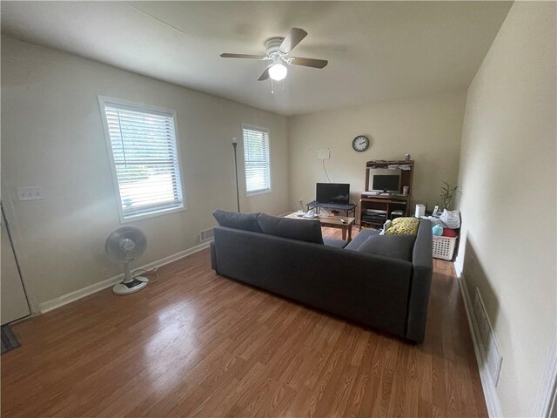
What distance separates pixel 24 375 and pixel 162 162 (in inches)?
91.6

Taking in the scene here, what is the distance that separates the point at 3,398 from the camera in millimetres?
1351

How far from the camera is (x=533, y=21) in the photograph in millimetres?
1258

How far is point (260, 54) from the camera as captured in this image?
91.7 inches

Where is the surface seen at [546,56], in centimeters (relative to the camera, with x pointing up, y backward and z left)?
(72, -106, -126)

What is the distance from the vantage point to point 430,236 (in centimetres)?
204

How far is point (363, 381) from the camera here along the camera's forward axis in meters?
1.42

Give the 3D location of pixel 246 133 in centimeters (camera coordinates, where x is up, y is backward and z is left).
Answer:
(148, -440, 62)

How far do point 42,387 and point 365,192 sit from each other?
4723mm

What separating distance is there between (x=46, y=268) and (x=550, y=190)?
12.0ft

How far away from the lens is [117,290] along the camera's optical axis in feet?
8.04

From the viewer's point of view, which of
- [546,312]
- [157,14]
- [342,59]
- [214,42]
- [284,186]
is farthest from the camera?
[284,186]

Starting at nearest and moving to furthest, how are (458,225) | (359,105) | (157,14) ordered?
(157,14), (458,225), (359,105)

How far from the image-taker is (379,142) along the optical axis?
14.6ft

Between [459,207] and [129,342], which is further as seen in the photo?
[459,207]

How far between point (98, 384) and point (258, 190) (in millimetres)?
3787

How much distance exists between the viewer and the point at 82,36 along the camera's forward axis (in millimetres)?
1881

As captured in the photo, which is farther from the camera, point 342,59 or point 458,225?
point 458,225

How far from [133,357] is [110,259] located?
1.25 metres

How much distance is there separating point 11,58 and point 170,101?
1.41 m

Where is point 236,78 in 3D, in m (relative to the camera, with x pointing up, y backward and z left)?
(1.68, -2.90, 0.54)

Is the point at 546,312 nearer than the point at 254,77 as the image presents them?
Yes

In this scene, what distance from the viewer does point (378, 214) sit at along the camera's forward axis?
4.37 meters
